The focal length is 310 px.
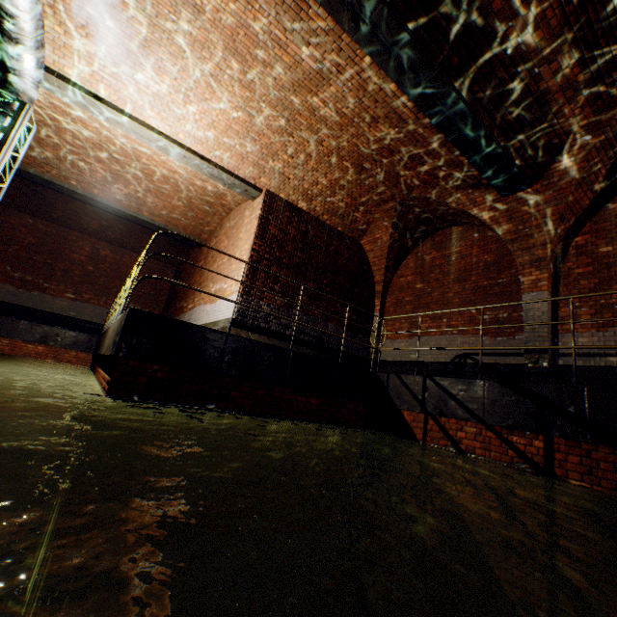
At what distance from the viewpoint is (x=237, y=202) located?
32.3ft

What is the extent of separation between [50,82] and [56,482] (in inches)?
342

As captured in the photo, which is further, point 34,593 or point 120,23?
point 120,23

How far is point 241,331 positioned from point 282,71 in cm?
524

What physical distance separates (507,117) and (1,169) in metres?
8.79

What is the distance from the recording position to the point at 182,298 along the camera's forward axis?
12.9 metres

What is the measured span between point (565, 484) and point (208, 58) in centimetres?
869

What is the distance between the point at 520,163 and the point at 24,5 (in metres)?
8.85

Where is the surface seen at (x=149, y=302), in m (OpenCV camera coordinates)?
(-8.00, -0.32, 15.55)

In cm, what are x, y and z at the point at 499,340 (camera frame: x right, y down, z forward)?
(449, 76, 723)

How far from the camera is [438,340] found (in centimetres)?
850

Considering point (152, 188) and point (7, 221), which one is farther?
point (7, 221)

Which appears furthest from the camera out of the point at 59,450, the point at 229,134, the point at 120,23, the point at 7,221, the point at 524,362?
the point at 7,221

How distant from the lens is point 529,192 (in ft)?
21.9

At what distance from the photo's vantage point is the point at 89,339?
39.5 ft

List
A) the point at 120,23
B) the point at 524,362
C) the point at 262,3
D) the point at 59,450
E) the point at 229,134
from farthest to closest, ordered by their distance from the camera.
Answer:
the point at 59,450, the point at 229,134, the point at 524,362, the point at 120,23, the point at 262,3

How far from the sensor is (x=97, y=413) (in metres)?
4.18

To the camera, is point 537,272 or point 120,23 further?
point 537,272

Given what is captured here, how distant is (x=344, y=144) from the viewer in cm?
695

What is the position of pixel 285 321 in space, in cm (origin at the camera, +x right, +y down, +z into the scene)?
(-62, 35, 838)

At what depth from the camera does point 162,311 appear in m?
15.8

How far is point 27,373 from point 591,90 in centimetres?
1675

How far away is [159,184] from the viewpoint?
980 centimetres
